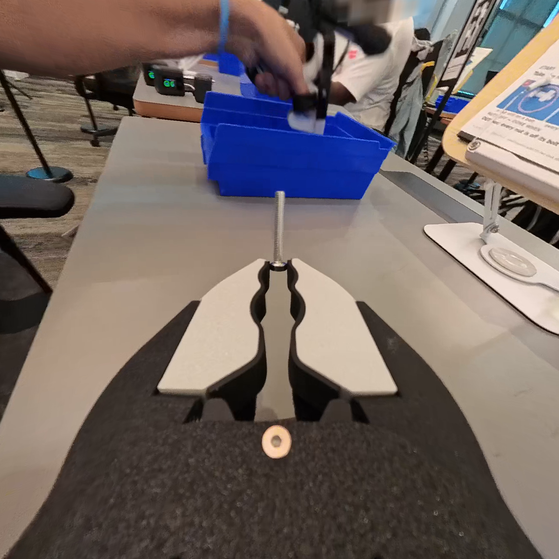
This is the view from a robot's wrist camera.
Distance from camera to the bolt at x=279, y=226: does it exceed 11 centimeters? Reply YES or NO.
YES

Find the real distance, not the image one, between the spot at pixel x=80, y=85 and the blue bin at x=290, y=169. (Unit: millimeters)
2283 millimeters

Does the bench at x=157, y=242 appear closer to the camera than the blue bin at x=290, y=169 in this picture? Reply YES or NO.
YES

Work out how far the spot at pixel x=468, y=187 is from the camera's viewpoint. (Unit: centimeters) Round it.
289 centimeters

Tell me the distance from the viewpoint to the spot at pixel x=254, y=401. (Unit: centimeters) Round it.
17 centimeters

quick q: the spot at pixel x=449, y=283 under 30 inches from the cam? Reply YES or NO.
YES

